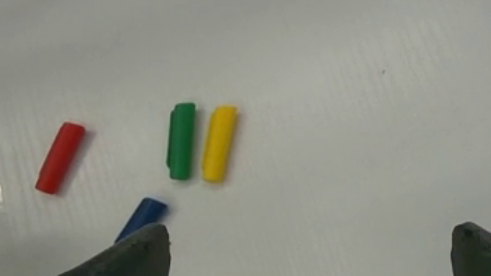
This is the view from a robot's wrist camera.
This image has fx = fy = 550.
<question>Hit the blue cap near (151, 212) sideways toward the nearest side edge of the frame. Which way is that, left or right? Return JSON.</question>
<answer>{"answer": "left"}</answer>
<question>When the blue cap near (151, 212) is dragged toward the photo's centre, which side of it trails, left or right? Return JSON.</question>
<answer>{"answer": "left"}</answer>
